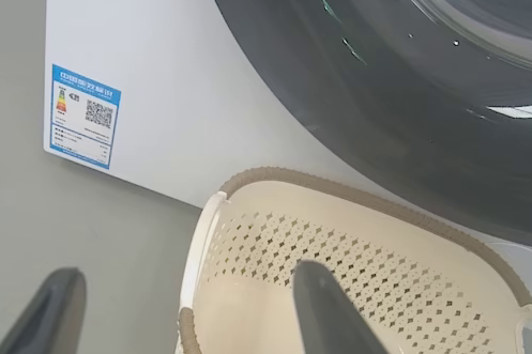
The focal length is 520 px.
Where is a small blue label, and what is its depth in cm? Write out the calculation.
Position in the image: (82, 114)
Opposite edges: (49, 114), (115, 122)
Apparent size = sqrt((115 - 49)^2 + (122 - 114)^2) = 66 px
Real size: about 6.4 cm
Distance = focal length * real size / apparent size = 520 * 6.4 / 66 = 50.4 cm
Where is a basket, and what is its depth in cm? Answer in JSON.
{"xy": [440, 326], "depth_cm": 47.3}
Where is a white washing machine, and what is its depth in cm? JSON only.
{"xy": [139, 26], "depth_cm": 39.1}
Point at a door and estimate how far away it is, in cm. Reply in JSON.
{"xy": [484, 135], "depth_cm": 33.5}
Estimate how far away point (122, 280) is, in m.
0.468
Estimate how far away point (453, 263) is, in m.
0.447
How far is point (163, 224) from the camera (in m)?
0.519
